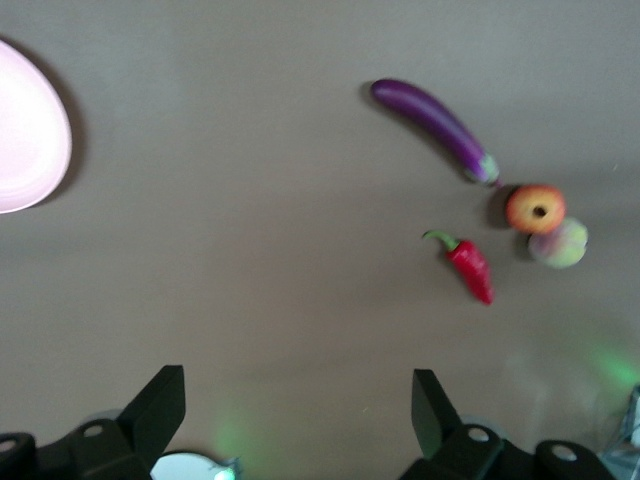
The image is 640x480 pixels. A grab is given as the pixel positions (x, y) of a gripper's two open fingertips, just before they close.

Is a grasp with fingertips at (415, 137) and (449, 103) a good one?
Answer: Yes

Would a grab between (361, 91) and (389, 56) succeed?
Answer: No

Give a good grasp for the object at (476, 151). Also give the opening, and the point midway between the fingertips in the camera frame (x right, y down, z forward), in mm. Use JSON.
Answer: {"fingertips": [[429, 144], [453, 110]], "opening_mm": 55, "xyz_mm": [162, -159, 530]}

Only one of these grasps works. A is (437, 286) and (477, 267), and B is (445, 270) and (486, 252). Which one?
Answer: B

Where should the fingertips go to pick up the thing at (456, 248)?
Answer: [[454, 277], [484, 253]]

